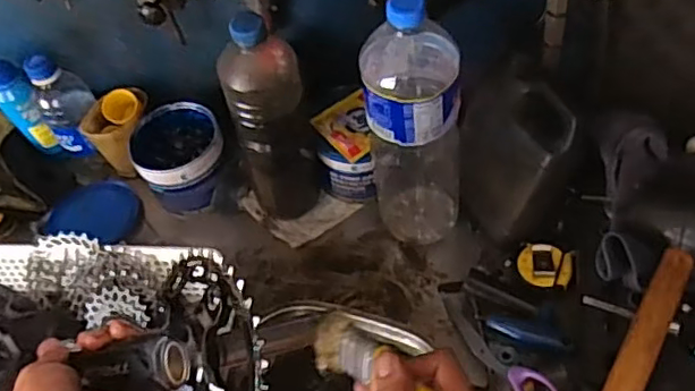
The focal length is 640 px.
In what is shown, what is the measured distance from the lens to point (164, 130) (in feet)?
2.58

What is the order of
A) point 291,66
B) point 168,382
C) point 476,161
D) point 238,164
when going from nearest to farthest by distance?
point 168,382 → point 291,66 → point 476,161 → point 238,164

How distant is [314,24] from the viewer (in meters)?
0.69

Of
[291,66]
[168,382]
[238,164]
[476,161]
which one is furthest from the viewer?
[238,164]

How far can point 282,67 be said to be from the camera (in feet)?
1.95

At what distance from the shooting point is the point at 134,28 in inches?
29.37

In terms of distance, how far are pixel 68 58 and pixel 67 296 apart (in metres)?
0.27

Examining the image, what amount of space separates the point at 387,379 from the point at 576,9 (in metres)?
0.40

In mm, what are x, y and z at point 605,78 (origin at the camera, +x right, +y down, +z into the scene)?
(260, -117, 622)

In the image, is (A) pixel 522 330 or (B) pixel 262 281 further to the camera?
(B) pixel 262 281

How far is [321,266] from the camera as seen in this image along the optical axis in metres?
0.72

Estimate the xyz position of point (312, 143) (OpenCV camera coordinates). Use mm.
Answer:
(-38, -58, 708)

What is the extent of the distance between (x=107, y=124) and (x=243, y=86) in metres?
0.27

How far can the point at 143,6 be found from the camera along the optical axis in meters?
0.62

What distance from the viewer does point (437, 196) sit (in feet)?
2.44

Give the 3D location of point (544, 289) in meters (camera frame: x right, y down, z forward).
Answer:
(0.203, 0.097, 0.653)

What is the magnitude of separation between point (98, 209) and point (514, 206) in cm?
48.8

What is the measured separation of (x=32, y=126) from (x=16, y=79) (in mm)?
61

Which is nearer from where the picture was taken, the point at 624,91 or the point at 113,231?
the point at 624,91

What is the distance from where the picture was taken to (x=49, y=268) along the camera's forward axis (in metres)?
0.69

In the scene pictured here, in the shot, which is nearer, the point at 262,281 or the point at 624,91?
the point at 624,91

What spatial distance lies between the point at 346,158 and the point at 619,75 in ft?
0.96

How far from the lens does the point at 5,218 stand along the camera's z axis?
2.631 feet
